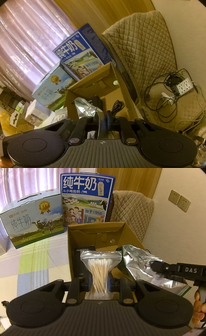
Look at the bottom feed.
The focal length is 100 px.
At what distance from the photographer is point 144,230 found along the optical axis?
2.530 feet

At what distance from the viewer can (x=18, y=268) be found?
0.963ft

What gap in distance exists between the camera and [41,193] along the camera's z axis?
0.994 ft

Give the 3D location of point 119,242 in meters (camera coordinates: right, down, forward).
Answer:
(0.082, -0.040, 0.422)

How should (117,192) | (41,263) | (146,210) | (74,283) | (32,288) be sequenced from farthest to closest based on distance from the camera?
(146,210), (117,192), (41,263), (32,288), (74,283)

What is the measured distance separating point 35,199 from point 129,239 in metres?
0.390

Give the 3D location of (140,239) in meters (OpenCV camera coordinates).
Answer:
(0.368, -0.114, 0.840)

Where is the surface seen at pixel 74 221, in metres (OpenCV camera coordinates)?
(-0.131, -0.154, 0.465)

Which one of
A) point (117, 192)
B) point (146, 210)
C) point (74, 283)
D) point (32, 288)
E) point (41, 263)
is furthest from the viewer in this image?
point (146, 210)

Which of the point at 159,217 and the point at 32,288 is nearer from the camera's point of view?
the point at 32,288

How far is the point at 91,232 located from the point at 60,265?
17.1 cm

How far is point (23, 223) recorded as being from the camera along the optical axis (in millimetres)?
293

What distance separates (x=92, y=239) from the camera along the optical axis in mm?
367

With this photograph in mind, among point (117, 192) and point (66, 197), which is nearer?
point (66, 197)

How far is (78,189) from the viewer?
13.26 inches

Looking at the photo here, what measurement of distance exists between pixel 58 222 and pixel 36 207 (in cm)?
12.9

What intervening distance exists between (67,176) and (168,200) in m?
0.664

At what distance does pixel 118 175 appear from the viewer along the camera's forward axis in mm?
417

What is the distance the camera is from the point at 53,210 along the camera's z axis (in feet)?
1.120

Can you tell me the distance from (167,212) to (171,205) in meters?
0.069

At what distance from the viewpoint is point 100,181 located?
0.306 m

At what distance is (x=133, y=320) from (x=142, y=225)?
791 millimetres

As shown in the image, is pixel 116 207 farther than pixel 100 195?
Yes
